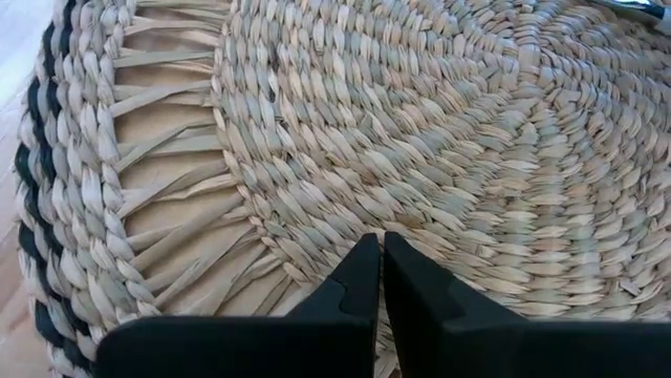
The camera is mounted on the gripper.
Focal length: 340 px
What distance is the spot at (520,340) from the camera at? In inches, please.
1.5 in.

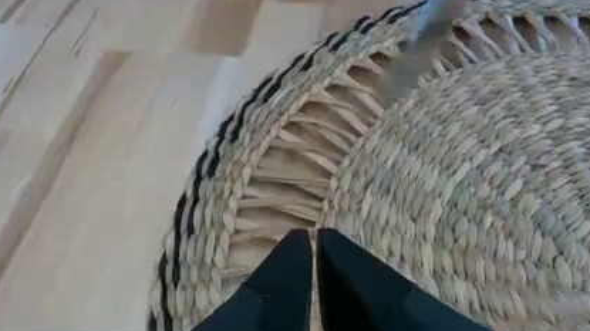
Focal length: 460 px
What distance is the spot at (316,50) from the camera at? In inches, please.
10.7 in.

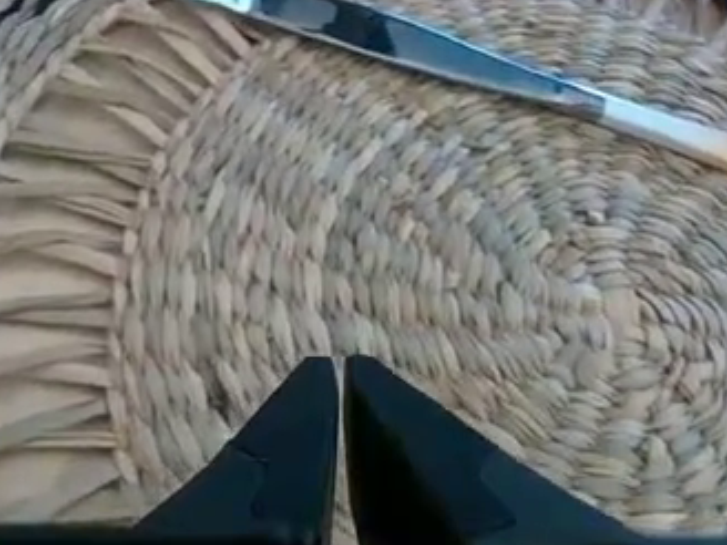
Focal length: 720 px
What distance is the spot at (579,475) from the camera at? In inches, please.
7.4 in.

